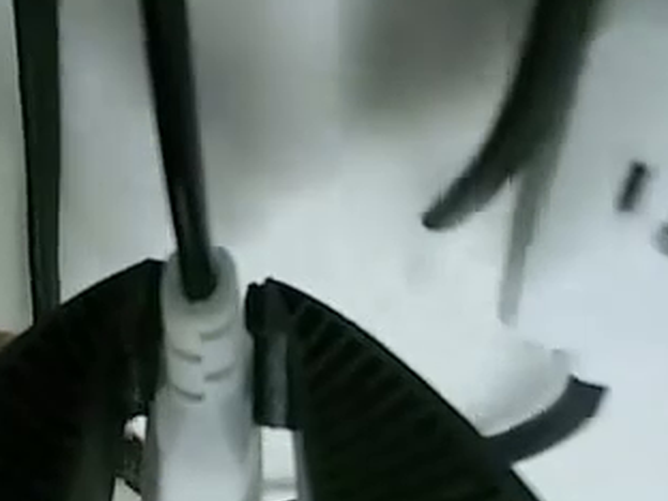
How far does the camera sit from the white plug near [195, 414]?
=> 12.4 cm
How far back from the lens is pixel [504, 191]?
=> 12.3 cm
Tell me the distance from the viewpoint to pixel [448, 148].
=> 12.0 cm
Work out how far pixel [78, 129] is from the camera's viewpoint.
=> 13.2 cm
